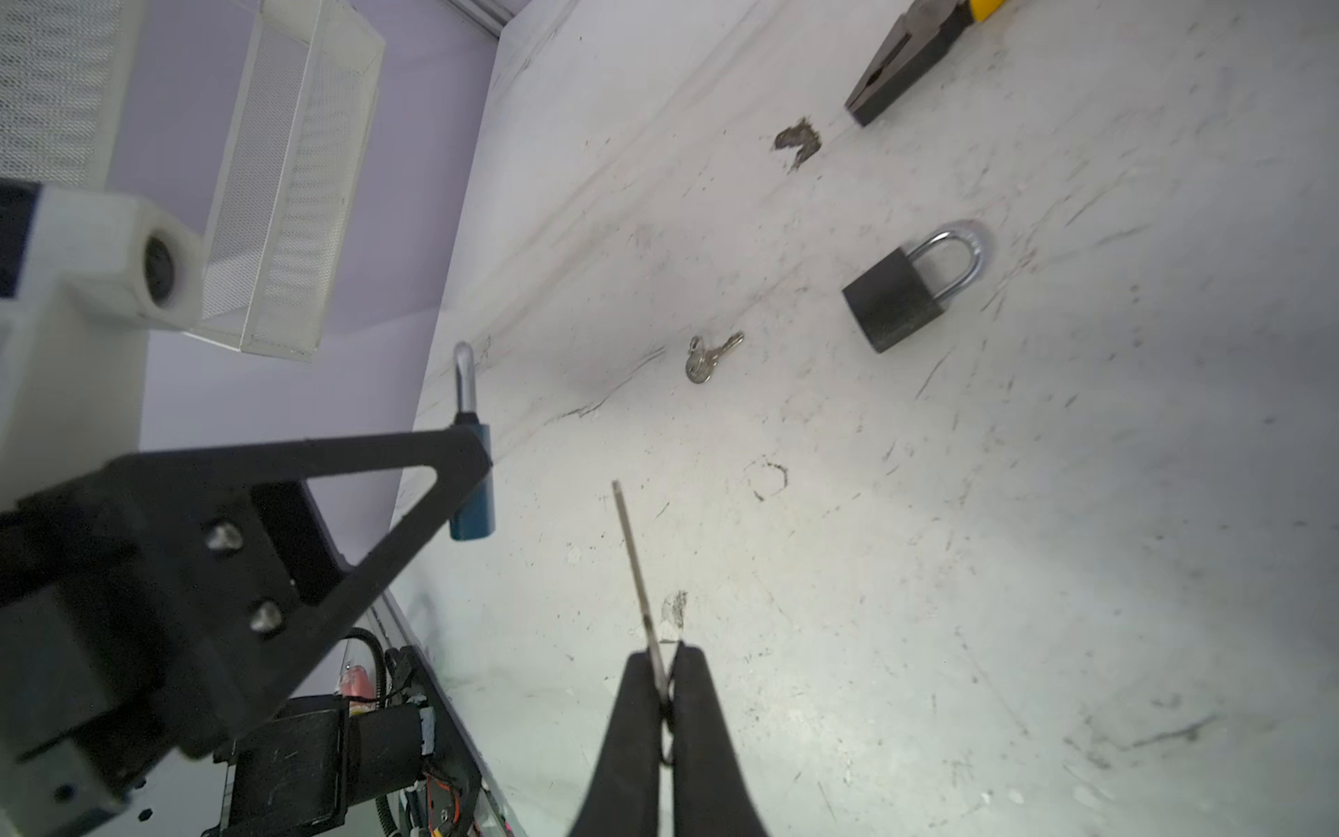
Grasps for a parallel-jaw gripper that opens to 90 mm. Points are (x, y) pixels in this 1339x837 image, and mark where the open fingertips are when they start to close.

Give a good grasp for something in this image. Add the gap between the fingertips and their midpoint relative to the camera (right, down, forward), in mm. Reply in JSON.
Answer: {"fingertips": [[884, 241], [948, 347]], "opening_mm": 54, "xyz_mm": [105, -44, 194]}

